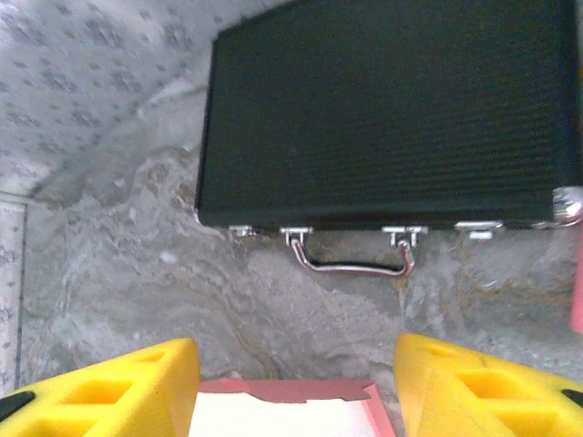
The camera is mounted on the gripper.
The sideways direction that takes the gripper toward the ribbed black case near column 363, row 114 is right.
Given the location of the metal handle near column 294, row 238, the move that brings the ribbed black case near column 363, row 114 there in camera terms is 5 cm to the left, 9 cm down and 6 cm forward.
